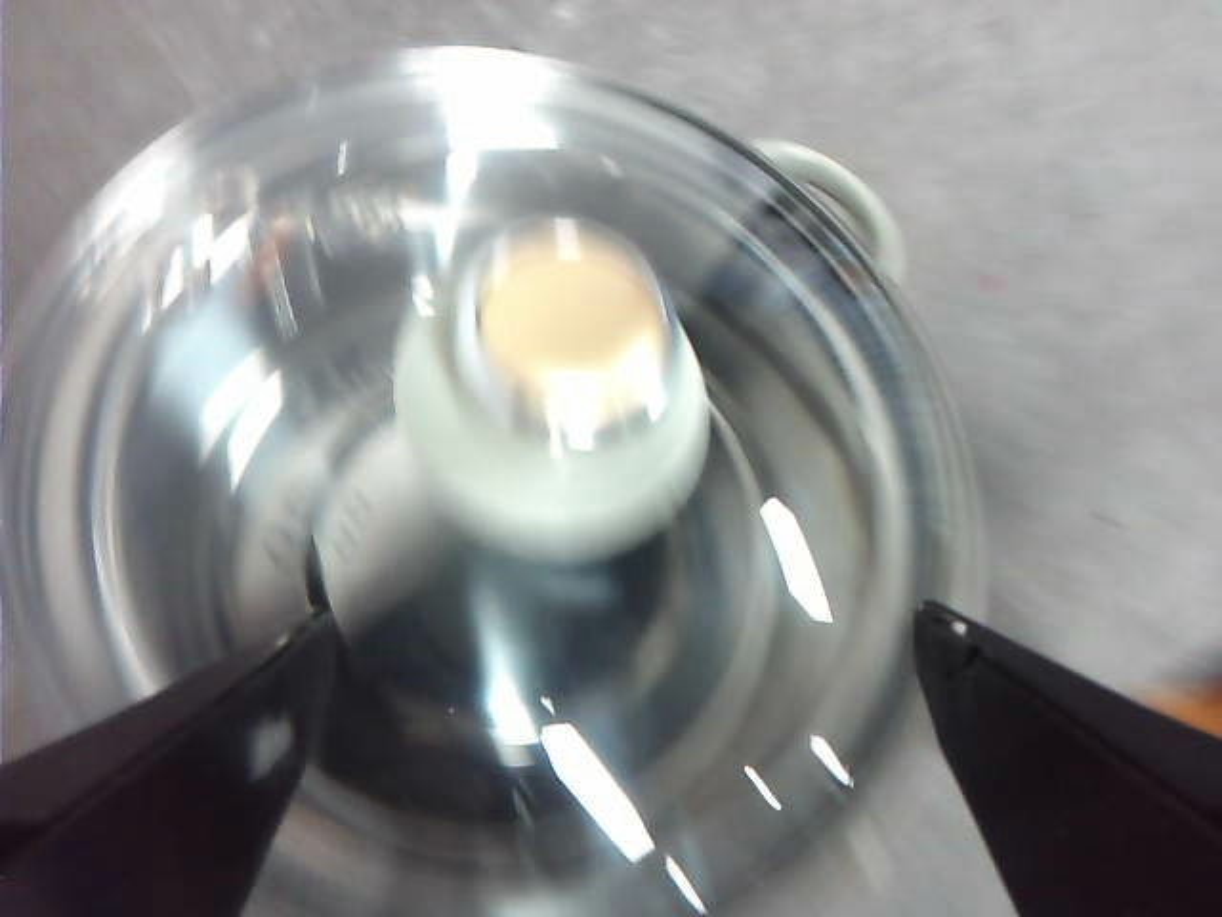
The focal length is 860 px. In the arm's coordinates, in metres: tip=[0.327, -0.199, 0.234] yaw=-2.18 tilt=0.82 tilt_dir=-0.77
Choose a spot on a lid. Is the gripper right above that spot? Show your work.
Lid: at (451, 348)
Going straight down, the gripper lands at: (525, 799)
Error right in the picture: about -0.031 m
Error up in the picture: about 0.070 m
Picture right, in the arm's axes = (cos(yaw), sin(yaw)) = (cos(-2.18), sin(-2.18)) = (-0.572, -0.820)
Picture up, in the arm's axes = (-sin(yaw), cos(yaw)) = (0.820, -0.572)
Move = error right * picture right + error up * picture up = -0.031 * (-0.572, -0.820) + 0.070 * (0.820, -0.572) = (0.075, -0.015) m
Goal = tip + move = (0.327, -0.199) + (0.075, -0.015) = (0.402, -0.214) m
Distance to move = sqrt(0.075^2 + (-0.015)^2) = 0.076 m
Lined up (within 0.02 m)? 0.076 >= 0.02, so no
